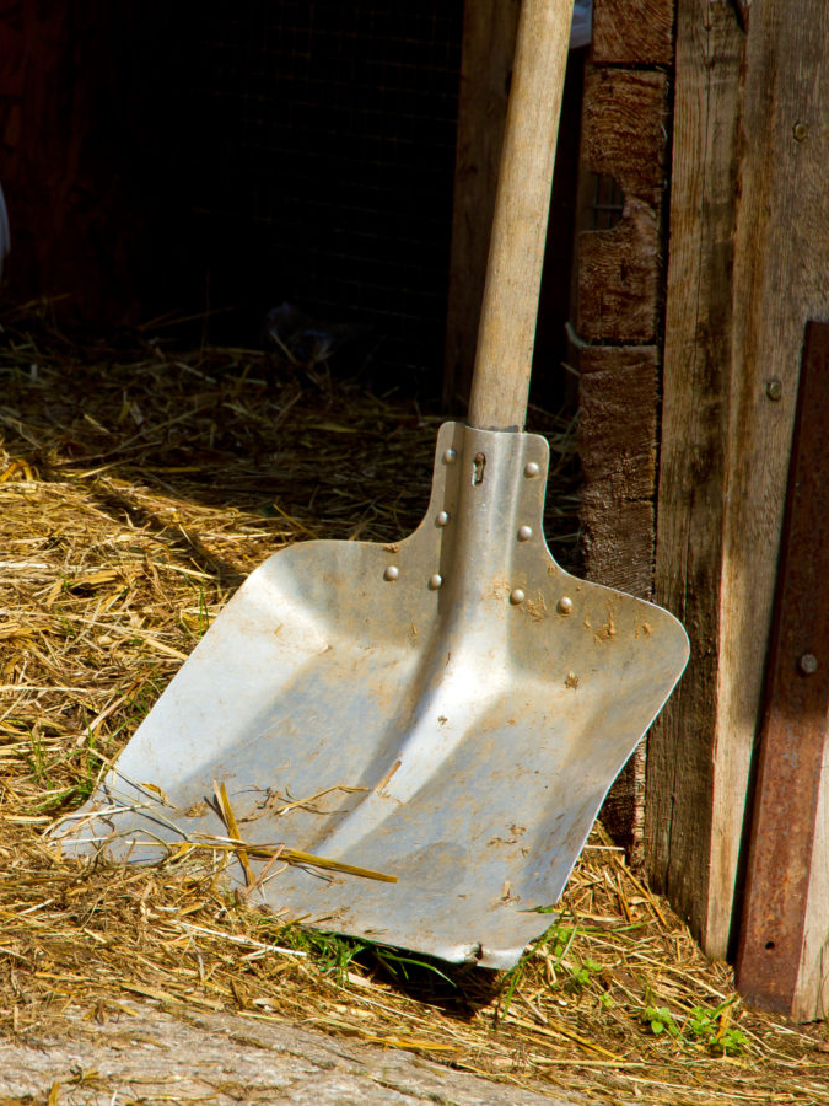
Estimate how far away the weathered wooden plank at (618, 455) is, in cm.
407.8
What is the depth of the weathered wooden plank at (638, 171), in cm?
396.9
